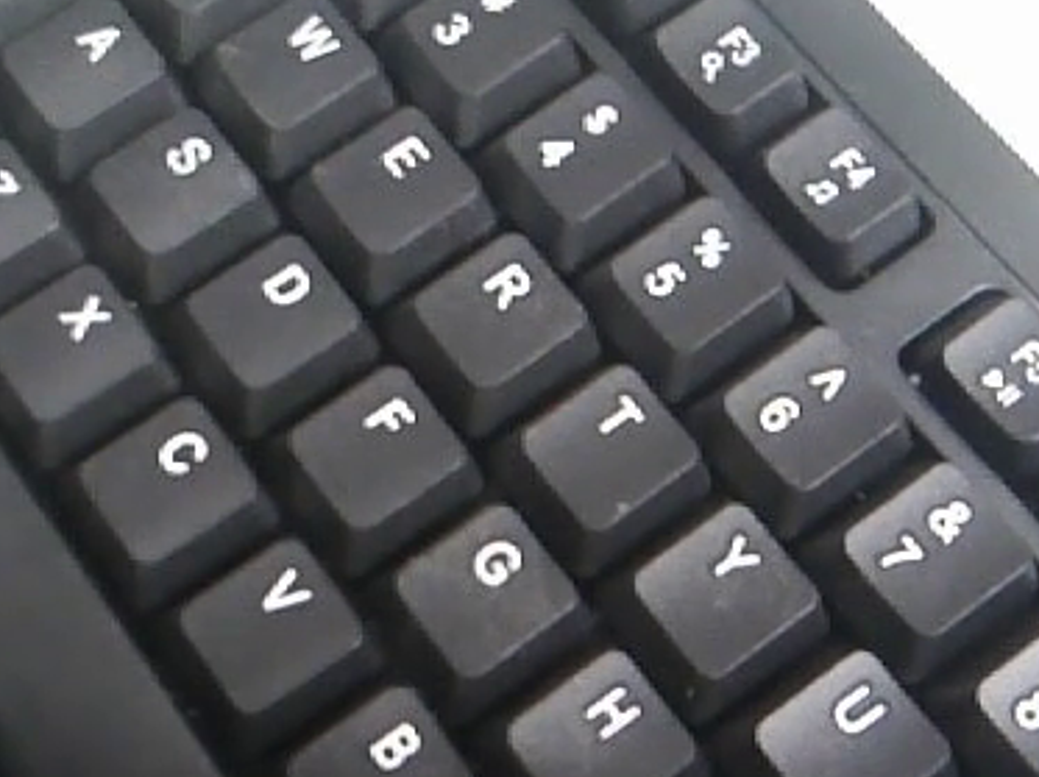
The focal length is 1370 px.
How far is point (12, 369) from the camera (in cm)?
14.1
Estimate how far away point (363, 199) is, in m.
0.146
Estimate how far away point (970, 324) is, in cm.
14.1
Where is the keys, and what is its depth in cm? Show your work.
Pixel: (474, 391)
Edge pixels: (425, 385), (566, 290)
Apparent span = √((566 − 425)² + (385 − 290)²) = 170 px
Physical span ≈ 1.8 cm
Depth = focal length × physical span / apparent span = 1370 × 1.8 / 170 = 14.5 cm
